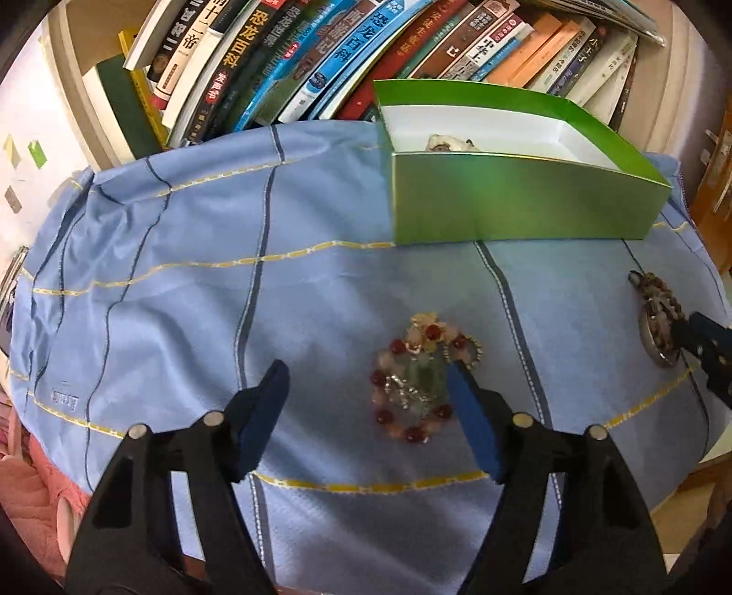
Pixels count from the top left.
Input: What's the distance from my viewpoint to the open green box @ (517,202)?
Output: 16.0 cm.
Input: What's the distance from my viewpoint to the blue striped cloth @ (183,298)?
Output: 18.5 cm.
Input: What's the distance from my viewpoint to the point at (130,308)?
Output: 18.6 cm.
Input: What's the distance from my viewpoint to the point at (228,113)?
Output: 25.6 cm.
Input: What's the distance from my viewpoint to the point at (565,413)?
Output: 11.9 cm.
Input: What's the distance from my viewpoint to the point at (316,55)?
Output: 23.4 cm.
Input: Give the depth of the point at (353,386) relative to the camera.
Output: 14.1 cm.
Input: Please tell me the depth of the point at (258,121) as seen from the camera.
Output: 29.9 cm.
